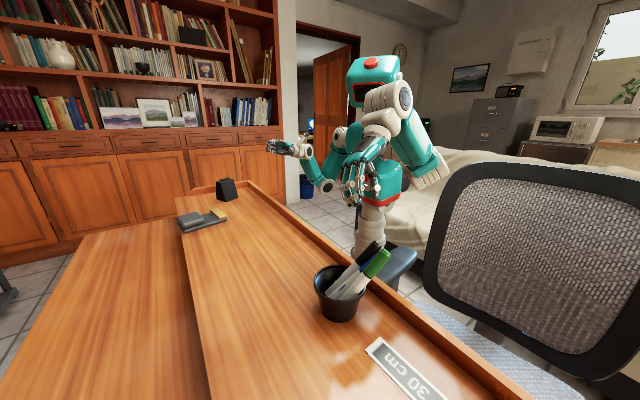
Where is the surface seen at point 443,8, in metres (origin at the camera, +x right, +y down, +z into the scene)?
(1.719, -2.666, 3.125)

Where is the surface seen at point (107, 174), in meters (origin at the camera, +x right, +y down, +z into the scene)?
(-1.755, -0.211, 1.855)

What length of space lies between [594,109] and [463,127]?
4.410 feet

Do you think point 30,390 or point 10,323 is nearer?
point 30,390

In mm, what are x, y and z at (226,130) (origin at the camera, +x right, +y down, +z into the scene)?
(-946, -704, 2273)

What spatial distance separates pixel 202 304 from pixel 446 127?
173.29 inches

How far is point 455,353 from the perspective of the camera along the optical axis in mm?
300

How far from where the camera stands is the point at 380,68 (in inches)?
25.37

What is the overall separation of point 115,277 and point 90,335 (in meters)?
0.17

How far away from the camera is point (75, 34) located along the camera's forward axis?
1.61 metres

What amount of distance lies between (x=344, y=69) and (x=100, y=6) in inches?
106.32

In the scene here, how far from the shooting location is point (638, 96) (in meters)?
2.28

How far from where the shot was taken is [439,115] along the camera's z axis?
12.739ft

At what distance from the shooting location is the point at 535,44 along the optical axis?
8.751ft

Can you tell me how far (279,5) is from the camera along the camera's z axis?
2191mm

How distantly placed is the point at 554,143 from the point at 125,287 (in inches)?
143.56

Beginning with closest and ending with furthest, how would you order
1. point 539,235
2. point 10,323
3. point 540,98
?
1. point 539,235
2. point 10,323
3. point 540,98

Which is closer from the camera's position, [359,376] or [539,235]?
[359,376]

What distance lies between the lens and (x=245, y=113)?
2463mm

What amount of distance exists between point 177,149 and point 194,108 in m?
0.44

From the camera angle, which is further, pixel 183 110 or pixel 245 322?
pixel 183 110

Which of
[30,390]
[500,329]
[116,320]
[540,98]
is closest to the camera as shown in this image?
[30,390]

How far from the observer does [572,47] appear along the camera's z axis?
8.320 feet
